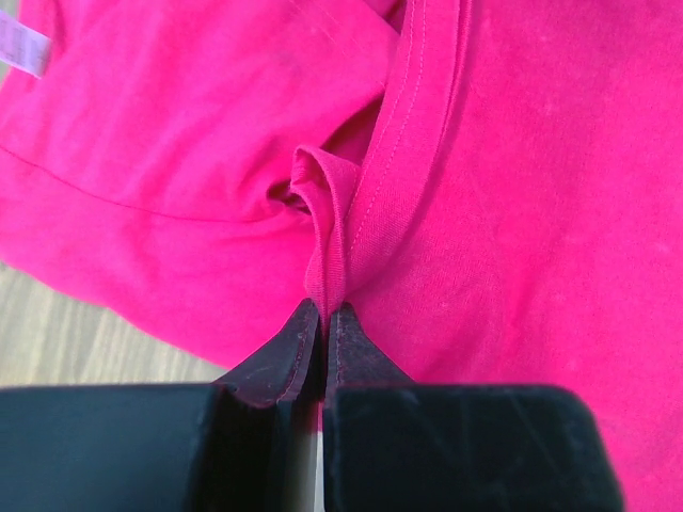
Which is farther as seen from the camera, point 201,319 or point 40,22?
point 40,22

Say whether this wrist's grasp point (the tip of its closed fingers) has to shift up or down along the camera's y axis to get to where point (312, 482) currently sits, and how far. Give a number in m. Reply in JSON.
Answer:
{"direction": "down", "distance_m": 0.039}

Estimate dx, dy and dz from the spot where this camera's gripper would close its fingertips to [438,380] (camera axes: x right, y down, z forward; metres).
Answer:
(0.044, 0.032, 0.020)

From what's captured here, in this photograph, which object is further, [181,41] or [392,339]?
[181,41]

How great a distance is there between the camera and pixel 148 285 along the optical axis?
8.60 inches

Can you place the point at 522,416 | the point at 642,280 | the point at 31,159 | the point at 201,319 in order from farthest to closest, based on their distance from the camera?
the point at 31,159
the point at 201,319
the point at 642,280
the point at 522,416

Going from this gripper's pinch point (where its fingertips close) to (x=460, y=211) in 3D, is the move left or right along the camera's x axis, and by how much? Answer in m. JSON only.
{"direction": "right", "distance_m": 0.054}

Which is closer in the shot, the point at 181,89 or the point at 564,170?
the point at 564,170

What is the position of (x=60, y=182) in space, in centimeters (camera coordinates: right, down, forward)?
(-16.2, -4.5, 23.5)

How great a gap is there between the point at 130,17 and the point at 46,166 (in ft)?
0.320

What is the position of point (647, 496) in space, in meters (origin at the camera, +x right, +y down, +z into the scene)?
(0.113, 0.087, 0.154)

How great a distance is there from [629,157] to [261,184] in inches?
6.01

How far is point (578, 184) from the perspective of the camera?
17.1 cm

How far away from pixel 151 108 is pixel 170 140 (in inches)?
0.86

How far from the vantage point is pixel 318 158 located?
0.470ft

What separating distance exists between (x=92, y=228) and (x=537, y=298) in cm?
22.4

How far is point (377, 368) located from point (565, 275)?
0.116 meters

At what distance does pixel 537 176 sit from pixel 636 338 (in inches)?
2.92

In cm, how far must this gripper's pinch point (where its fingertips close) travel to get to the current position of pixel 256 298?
6.5

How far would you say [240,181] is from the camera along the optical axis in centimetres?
18.6

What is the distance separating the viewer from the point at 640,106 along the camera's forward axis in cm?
16.7

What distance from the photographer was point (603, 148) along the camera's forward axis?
0.170 metres

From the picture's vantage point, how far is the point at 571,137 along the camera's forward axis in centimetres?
17.3

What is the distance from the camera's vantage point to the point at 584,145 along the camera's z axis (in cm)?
17.2

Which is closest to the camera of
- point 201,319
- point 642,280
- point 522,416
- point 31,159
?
point 522,416

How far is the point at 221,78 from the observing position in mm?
212

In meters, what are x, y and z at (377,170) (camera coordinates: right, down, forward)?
(0.012, -0.034, 0.154)
